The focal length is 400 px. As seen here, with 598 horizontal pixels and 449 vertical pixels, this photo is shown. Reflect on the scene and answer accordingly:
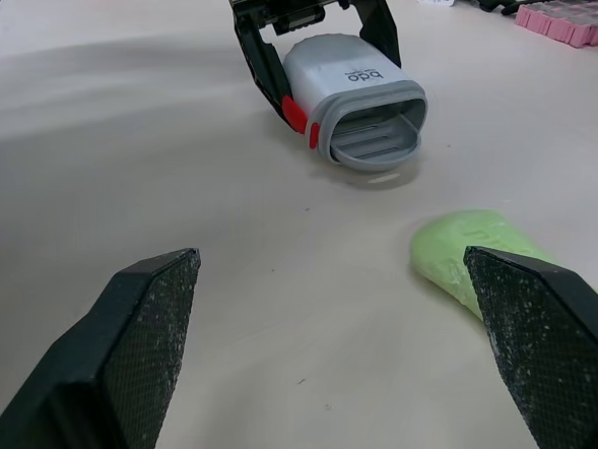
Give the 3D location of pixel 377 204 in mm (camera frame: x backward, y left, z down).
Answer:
(-212, -42, -10)

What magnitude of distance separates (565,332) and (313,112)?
6.49 inches

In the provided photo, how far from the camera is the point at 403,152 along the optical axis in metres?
0.224

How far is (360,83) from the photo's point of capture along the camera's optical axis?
20.8 centimetres

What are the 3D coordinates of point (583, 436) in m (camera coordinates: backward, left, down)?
(-0.062, -0.046, 0.034)

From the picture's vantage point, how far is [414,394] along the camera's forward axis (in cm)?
13.2

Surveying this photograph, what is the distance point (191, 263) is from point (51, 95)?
27.6 centimetres

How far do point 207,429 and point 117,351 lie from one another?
72mm

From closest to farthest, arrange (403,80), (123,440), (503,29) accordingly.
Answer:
1. (123,440)
2. (403,80)
3. (503,29)

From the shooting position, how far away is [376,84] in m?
0.208

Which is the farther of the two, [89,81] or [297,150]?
[89,81]

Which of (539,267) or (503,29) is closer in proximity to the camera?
(539,267)

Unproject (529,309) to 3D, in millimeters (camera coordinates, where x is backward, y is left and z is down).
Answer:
(-76, -45, 16)

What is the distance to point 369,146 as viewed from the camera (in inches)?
8.95

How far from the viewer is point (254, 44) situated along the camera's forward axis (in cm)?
23.1

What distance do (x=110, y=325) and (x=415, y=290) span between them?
0.435ft

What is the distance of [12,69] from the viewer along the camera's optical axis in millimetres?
333

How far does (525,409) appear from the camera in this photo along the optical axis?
0.078 metres

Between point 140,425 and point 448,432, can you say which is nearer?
point 140,425

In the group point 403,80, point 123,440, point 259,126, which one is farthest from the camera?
point 259,126

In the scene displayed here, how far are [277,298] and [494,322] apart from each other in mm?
89

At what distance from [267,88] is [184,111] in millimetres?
83

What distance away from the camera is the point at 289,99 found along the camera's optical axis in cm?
22.6
